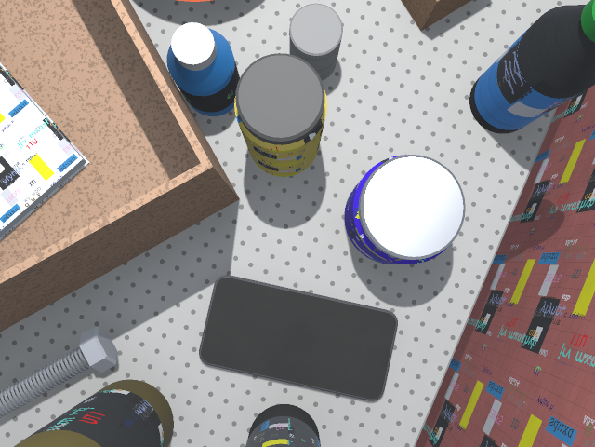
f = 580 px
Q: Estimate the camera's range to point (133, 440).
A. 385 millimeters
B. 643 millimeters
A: A.
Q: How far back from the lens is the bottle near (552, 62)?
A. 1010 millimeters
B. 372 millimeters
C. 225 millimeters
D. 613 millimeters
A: B.
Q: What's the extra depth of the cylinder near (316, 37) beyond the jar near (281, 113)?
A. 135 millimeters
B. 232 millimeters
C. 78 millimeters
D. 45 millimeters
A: C.
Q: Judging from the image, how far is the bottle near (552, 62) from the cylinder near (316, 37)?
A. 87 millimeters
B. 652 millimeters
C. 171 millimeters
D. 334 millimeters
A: C.
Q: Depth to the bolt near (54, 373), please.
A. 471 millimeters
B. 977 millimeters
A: A.
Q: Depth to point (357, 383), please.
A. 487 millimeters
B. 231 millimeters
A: A.
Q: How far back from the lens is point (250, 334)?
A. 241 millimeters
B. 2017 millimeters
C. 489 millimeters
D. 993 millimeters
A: C.
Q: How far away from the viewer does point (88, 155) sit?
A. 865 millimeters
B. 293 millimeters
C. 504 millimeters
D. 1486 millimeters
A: C.
